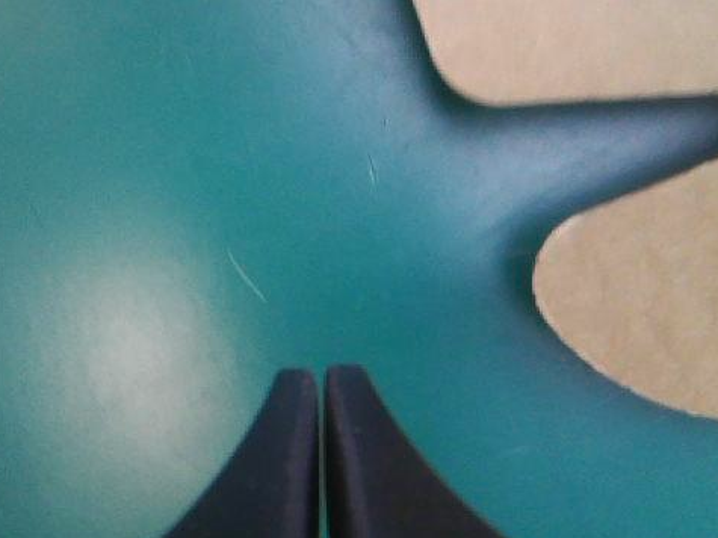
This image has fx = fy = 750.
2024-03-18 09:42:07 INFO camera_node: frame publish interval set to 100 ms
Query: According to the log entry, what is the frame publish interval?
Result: 100 ms
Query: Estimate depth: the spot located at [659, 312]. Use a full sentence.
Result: The spot located at [659, 312] is at a depth of 219 mm.
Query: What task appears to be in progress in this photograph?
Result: A gripper appears to be positioned over a teal surface near two brown pieces, possibly in order to pick one up.
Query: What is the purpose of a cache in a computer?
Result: A cache stores frequently used data so that it can be accessed more quickly.
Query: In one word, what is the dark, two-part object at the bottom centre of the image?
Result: Gripper
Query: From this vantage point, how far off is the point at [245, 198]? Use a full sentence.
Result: The distance between the lens and the point at [245, 198] is 242 mm.
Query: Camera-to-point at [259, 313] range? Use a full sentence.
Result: The distance between the camera and the point at [259, 313] comes out to 243 mm.
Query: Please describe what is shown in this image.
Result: The image shows a scratched teal surface with a bright reflection on the left, two brown pieces with rounded corners on the right, and dark gripper fingers at the bottom.
